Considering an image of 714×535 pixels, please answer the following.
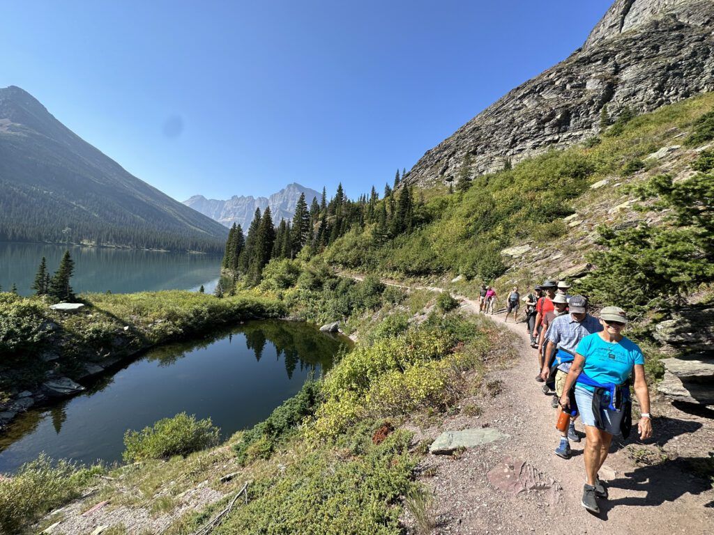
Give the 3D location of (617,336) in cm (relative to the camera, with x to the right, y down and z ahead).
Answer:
(341, 90, 360)

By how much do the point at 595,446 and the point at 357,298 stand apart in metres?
27.7

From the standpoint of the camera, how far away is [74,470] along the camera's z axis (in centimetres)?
977

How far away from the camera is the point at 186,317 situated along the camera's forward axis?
28578 millimetres

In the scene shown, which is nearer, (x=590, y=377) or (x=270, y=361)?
(x=590, y=377)

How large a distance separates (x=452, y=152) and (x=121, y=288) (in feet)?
262

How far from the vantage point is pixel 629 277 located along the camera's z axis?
5785mm

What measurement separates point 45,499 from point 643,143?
144ft

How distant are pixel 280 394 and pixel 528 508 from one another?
51.3 feet

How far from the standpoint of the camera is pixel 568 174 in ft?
93.6

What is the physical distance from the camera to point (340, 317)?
104 ft

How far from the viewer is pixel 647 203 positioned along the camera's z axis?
50.3 ft

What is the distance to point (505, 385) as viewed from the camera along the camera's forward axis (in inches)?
299

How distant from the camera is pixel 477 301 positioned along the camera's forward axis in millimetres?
18578

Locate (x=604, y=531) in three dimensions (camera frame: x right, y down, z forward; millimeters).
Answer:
(2974, 3166, 3299)

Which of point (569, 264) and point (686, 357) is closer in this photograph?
point (686, 357)

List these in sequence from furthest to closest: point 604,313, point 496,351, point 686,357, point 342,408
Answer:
point 496,351 → point 342,408 → point 686,357 → point 604,313

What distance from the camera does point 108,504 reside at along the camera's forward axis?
7438mm

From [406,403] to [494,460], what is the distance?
3150 millimetres

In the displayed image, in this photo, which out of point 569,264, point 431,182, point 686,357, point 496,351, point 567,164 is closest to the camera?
point 686,357

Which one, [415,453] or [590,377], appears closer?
[590,377]

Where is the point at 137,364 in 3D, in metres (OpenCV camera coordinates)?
(-16.49, 7.31, 20.67)

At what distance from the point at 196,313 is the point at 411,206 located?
115 ft
